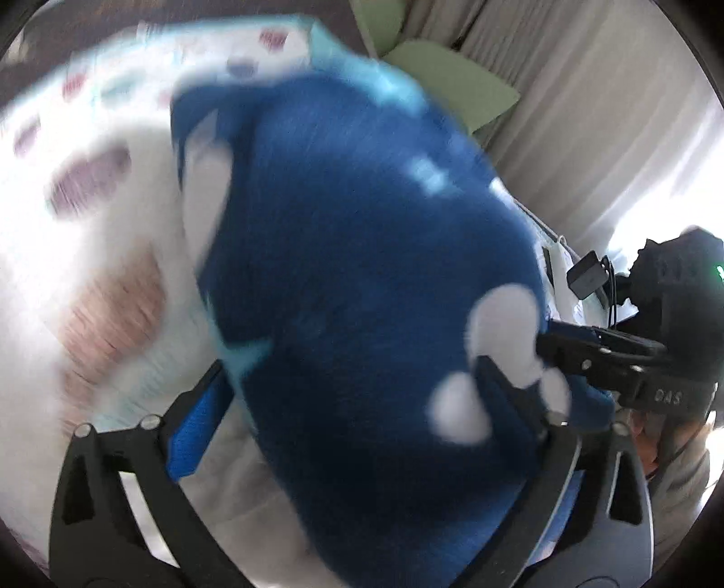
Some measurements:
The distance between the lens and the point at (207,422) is 3.6 in.
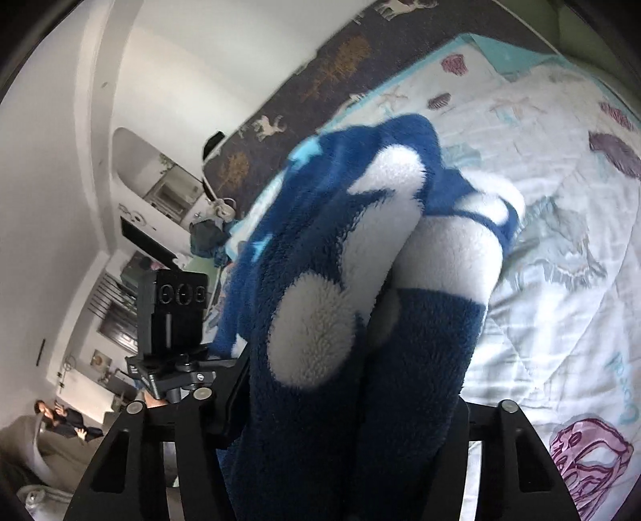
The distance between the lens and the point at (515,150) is 7.6 in.
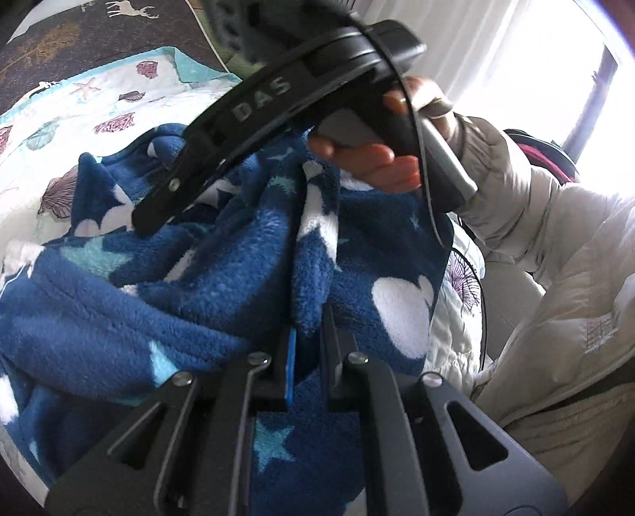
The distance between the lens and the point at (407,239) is 7.0 in.
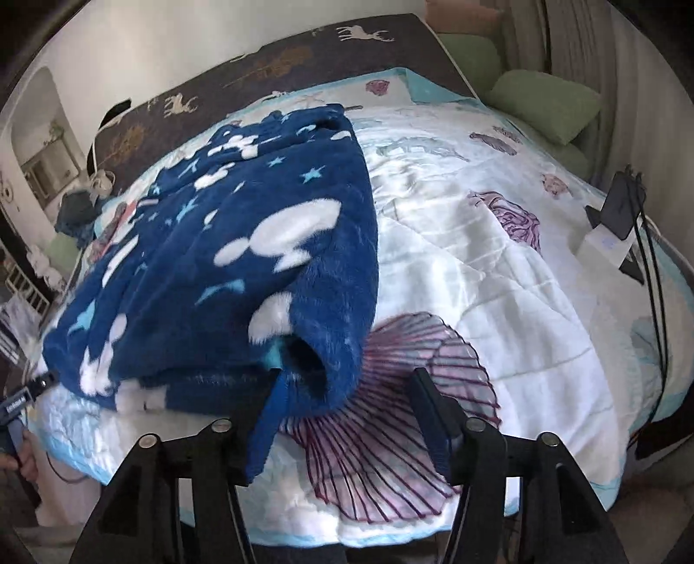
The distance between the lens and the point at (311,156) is 9.3 in.
